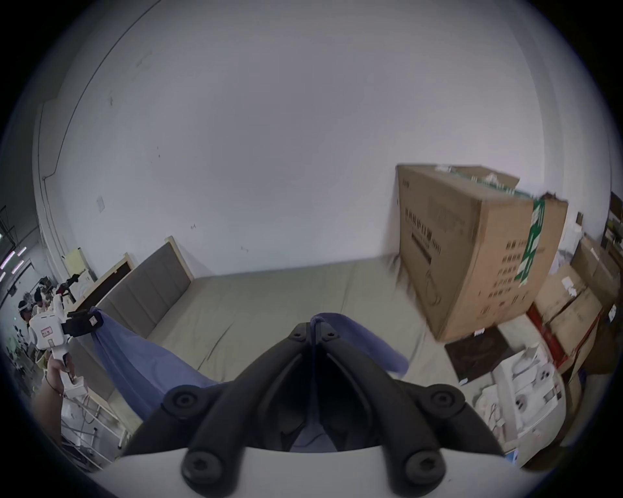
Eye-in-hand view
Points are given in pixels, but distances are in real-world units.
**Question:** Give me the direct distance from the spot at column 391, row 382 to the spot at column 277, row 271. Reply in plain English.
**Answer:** Best guess: 43.4 inches.

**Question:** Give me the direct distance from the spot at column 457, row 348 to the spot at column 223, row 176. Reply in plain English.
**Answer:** Best guess: 52.3 inches.

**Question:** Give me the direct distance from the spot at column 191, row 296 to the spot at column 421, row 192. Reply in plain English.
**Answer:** Best guess: 55.8 inches.

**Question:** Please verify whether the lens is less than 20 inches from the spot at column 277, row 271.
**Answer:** no

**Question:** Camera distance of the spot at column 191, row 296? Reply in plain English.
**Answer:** It's roughly 41.9 inches from the lens.

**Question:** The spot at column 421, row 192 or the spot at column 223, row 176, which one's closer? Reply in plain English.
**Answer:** The spot at column 421, row 192 is closest.

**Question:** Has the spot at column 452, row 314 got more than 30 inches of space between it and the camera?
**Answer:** no

